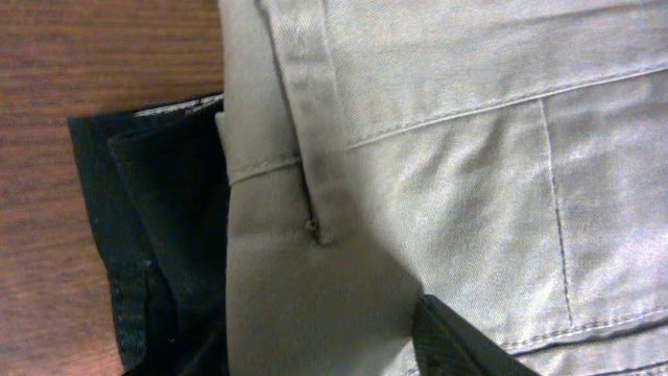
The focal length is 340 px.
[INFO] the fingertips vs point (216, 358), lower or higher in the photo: higher
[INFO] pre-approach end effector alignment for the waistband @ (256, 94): 19 millimeters left, 57 millimeters up
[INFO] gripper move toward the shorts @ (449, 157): 32 millimeters right, 40 millimeters up, 15 millimeters forward
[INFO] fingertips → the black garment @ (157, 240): 51 millimeters
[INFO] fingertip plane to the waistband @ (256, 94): 14 millimeters
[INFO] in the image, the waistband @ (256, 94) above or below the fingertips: above
